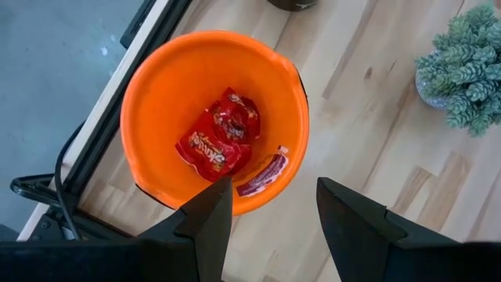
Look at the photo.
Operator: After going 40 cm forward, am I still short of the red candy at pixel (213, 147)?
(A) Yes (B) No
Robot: (B)
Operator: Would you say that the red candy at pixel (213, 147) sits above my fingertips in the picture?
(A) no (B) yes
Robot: (B)
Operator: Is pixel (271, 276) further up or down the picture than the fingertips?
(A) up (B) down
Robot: (B)
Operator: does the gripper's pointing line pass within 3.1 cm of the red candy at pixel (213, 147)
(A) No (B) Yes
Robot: (A)
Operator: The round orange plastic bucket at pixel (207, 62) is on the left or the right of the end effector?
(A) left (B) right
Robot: (A)
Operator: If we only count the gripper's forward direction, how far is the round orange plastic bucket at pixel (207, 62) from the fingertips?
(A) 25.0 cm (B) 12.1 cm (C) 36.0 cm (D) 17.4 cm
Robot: (D)
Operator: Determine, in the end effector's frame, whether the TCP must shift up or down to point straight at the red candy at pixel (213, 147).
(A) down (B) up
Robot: (A)
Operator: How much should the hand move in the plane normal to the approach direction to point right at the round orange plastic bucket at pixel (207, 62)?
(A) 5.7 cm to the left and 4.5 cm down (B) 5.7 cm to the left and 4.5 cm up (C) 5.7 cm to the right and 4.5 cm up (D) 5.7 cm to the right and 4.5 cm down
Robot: (B)
